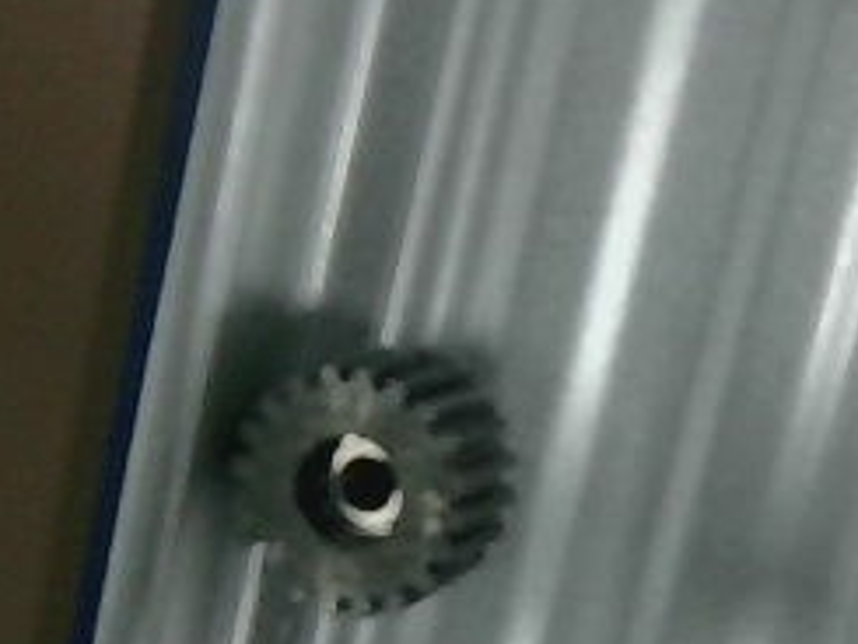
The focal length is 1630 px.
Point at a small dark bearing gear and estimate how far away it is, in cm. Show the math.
Position in the image: (369, 467)
Edge pixels: (257, 538), (498, 417)
Span in the image = sqrt((498 - 257)^2 + (538 - 417)^2) = 270 px
True span: about 2.2 cm
Depth = focal length * true span / span in the image = 1630 * 2.2 / 270 = 13.3 cm
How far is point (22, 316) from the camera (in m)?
0.144
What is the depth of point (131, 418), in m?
0.146
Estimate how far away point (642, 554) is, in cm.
14.7
